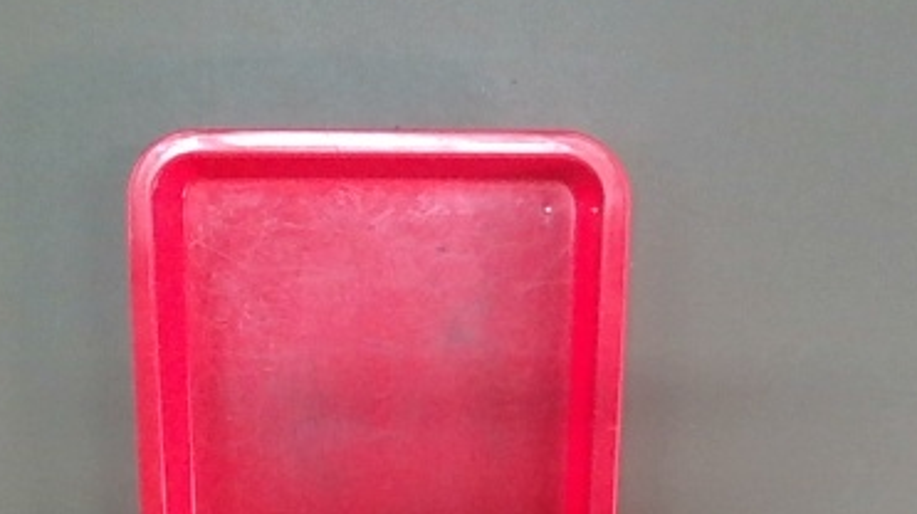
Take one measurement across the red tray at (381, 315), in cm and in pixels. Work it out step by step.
Physical span ≈ 26.3 cm
Edge pixels: (139, 426), (616, 426)
Span in pixels = 616 - 139 = 477 px
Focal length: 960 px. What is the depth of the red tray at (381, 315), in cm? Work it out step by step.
Depth = focal length · physical span / span in pixels = 960 · 26.3 / 477 = 52.9 cm
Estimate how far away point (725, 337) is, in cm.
54.2
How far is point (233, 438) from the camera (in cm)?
55.6
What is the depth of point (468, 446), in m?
0.556
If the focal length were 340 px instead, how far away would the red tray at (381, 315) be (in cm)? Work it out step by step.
Depth = focal length · physical span / span in pixels = 340 · 26.3 / 477 = 18.7 cm
